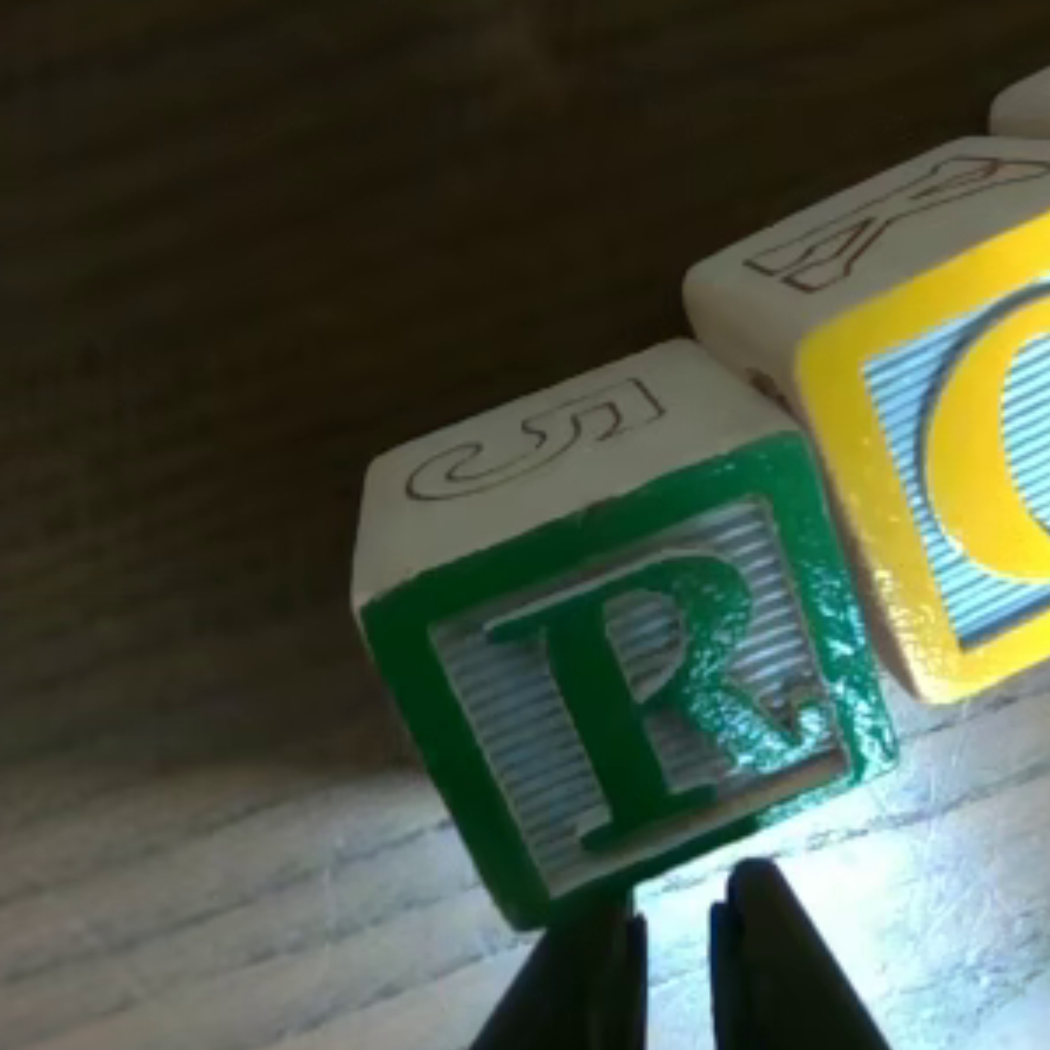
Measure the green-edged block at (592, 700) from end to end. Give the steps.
Physical size ≈ 2.9 cm
Edge pixels: (433, 771), (852, 586)
Size in the image = √((852 - 433)² + (771 - 586)²) = 458 px
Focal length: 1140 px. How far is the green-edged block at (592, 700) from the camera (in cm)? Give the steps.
Depth = focal length · physical size / size in the image = 1140 · 2.9 / 458 = 7.2 cm
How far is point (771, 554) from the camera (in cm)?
7.0
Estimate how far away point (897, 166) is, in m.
0.097
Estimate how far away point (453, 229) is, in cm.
9.1
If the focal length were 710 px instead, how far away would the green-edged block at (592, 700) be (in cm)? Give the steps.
Depth = focal length · physical size / size in the image = 710 · 2.9 / 458 = 4.5 cm
